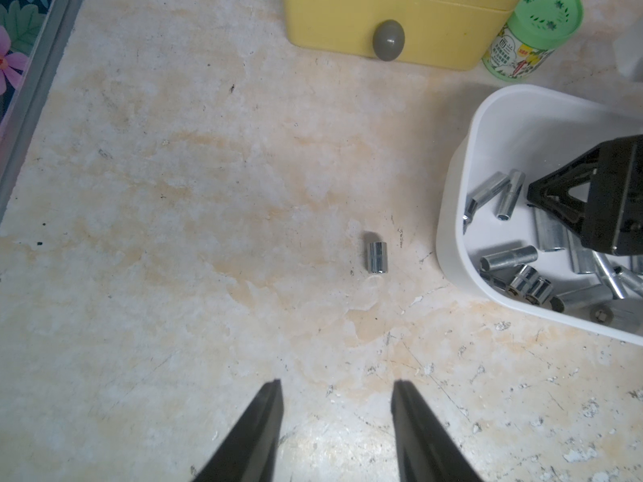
Seen from the camera, does reaching the small shiny socket at (377, 248) from its right put the hand between the slim chrome socket at (511, 195) and the small shiny socket at (377, 248)?
Answer: yes
To slide the small shiny socket at (377, 248) away from the slim chrome socket at (511, 195), which way should I push it, left or right, from the camera's view?
Answer: left
